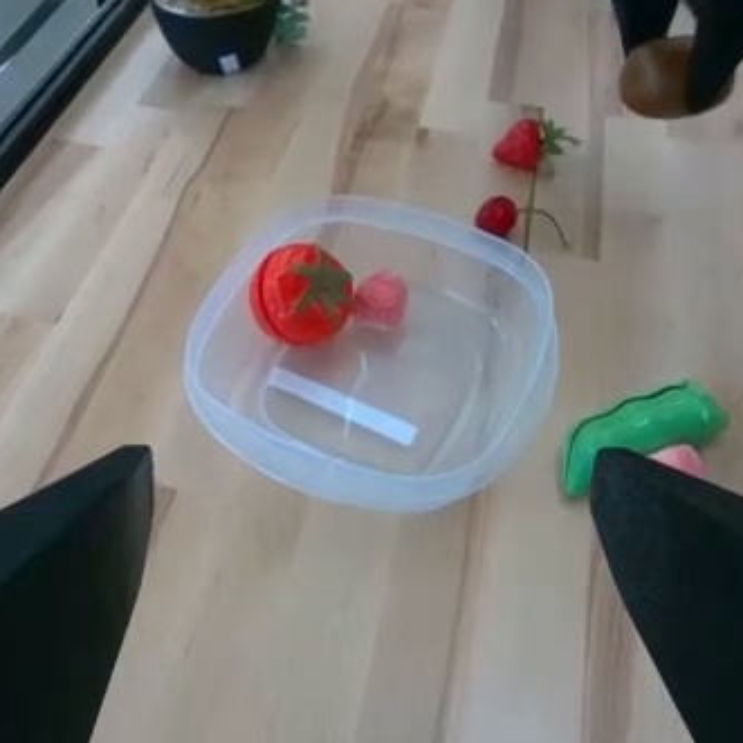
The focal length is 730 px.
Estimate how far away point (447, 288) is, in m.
0.435
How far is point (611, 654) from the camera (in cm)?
30.7
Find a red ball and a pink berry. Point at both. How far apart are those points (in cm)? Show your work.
Red ball: pixel (304, 292), depth ≈ 37.2 cm
Pink berry: pixel (382, 295), depth ≈ 39.7 cm
Gap in the image plane ≈ 4.3 cm
Depth gap = 39.7 − 37.2 = 2.5 cm
Total distance = √(gap in the image plane² + depth gap²) = √(4.3² + 2.5²) = 5.0 cm
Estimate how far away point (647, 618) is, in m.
0.092
